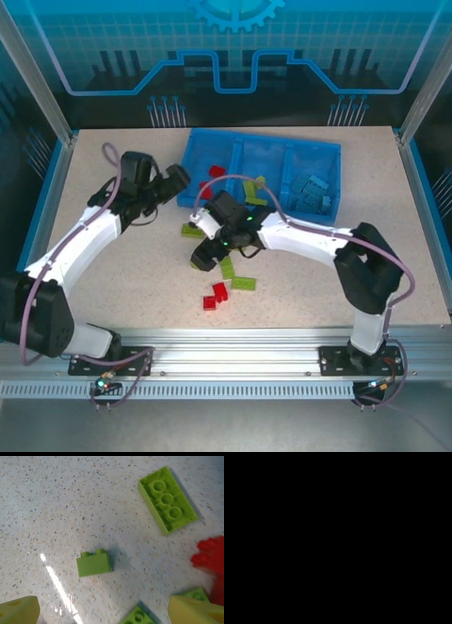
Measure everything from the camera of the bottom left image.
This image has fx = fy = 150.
Seen from the wrist camera, the small green lego seen at (94,562) is offset from the fingertips by 0.8 cm to the left.
From the hand's current position, the long green brick seen at (166,499) is to the right.
The gripper's remaining advance to be level with the long green brick seen at (166,499) is 9.2 cm.
For the arm to point straight at the long green brick seen at (166,499), its up/down shift in the gripper's own frame is 4.8 cm up.
From the lens, the small green lego seen at (94,562) is about 14.9 cm away.
